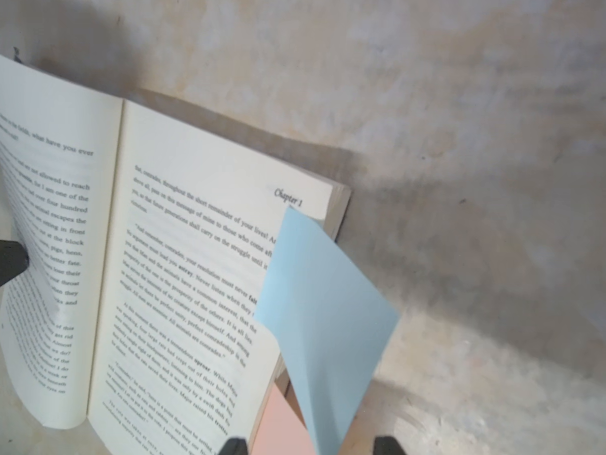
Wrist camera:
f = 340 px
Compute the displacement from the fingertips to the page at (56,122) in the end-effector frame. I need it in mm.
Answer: Left 135 mm, then up 65 mm, then forward 117 mm
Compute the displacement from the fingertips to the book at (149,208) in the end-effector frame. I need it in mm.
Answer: Left 94 mm, then up 23 mm, then forward 113 mm
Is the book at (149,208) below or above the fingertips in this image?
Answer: Above
